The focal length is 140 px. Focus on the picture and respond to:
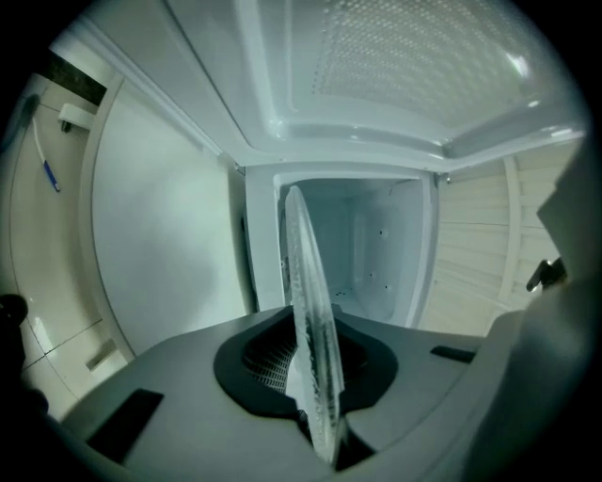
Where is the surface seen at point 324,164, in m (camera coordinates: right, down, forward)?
(0.020, -0.070, 0.120)

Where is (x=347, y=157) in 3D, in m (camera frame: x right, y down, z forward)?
(0.040, -0.074, 0.113)

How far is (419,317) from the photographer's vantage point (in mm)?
168

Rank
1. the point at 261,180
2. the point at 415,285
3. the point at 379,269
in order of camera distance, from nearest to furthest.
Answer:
the point at 261,180
the point at 415,285
the point at 379,269

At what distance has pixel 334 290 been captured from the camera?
1.325 ft

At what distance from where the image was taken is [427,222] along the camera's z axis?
0.466ft

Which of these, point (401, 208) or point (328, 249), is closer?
point (401, 208)

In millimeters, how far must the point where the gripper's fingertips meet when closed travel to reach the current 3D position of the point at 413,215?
170

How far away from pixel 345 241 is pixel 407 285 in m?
0.223

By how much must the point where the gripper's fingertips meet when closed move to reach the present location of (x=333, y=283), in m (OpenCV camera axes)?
(0.084, 0.075, 0.299)

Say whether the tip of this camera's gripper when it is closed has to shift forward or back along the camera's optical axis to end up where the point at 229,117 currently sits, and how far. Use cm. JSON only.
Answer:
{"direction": "back", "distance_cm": 5.0}

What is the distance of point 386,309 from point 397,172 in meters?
0.238

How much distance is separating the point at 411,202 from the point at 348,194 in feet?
0.600

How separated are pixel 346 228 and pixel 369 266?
11.9 centimetres

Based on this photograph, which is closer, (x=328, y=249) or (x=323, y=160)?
(x=323, y=160)

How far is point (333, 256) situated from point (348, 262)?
50mm

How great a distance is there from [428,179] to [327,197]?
23.9cm

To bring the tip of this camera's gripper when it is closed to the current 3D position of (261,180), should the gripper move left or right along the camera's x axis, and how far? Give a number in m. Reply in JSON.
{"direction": "left", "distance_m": 0.043}

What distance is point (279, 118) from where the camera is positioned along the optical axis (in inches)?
2.86

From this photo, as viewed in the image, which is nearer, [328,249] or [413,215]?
[413,215]

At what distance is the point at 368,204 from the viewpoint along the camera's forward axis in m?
0.286

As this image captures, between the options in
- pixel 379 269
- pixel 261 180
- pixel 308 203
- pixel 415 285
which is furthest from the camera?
pixel 308 203

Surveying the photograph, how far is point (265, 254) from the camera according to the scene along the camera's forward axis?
0.127 metres

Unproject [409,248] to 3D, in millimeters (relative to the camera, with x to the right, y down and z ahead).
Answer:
(149, 10, 170)

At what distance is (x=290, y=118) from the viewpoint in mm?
73

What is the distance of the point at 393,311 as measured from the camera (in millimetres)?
206

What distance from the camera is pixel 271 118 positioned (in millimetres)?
70
